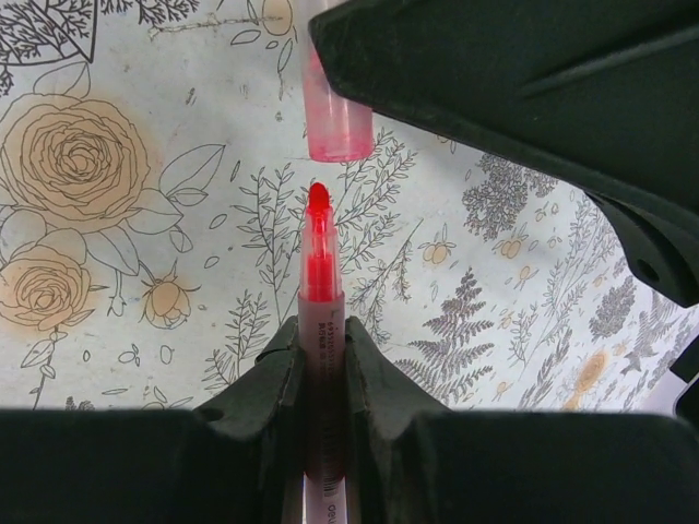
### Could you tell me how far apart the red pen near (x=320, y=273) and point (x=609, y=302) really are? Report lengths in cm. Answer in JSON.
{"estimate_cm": 34.5}

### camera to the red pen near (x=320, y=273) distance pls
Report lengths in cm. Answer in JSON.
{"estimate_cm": 10.4}

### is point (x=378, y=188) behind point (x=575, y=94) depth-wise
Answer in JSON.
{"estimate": true}

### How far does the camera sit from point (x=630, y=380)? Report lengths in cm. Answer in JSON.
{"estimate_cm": 47.1}

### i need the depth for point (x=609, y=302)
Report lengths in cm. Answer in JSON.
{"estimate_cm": 37.6}

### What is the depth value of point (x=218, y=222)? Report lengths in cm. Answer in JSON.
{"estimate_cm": 16.7}

